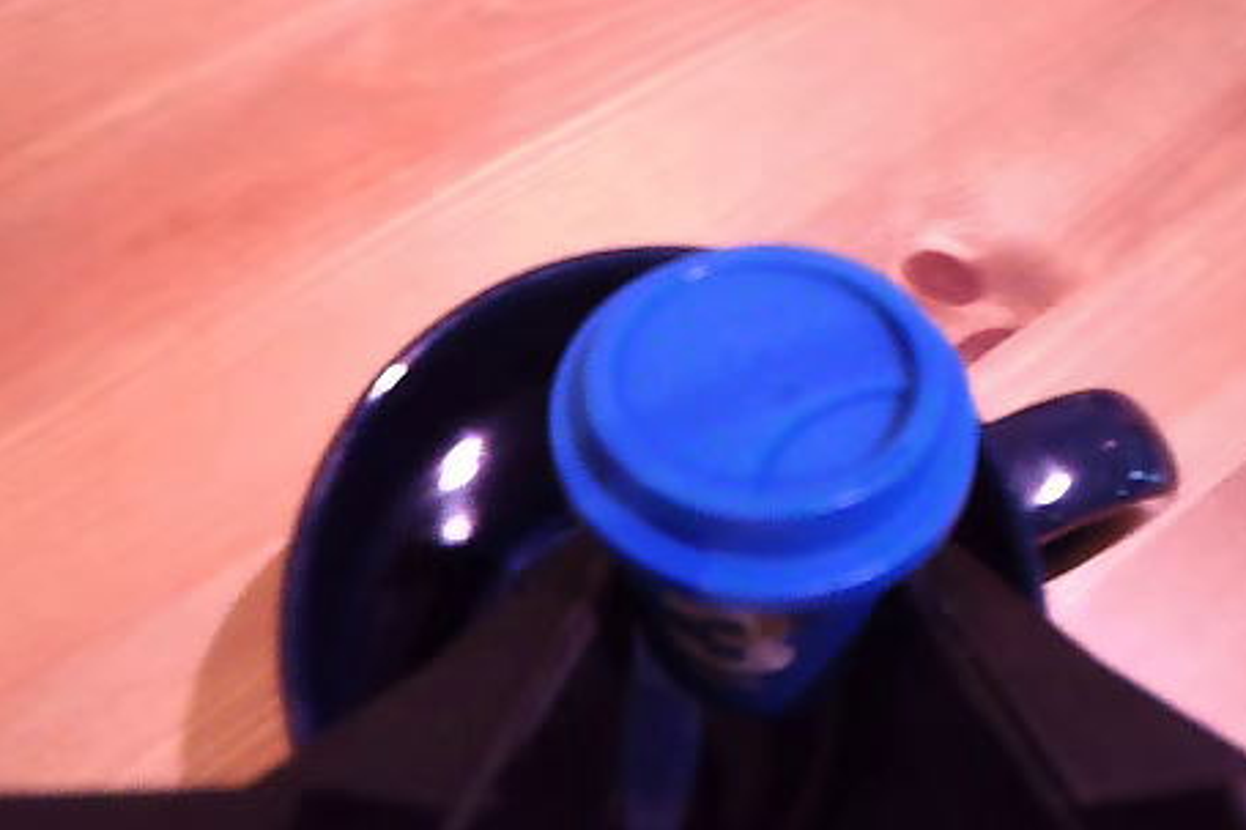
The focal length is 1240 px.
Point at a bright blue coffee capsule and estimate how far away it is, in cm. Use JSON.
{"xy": [759, 425], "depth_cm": 9.2}
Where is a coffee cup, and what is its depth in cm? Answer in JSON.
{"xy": [406, 513], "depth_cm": 14.9}
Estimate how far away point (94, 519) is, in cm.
21.7
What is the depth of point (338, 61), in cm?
26.6
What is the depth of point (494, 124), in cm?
26.2
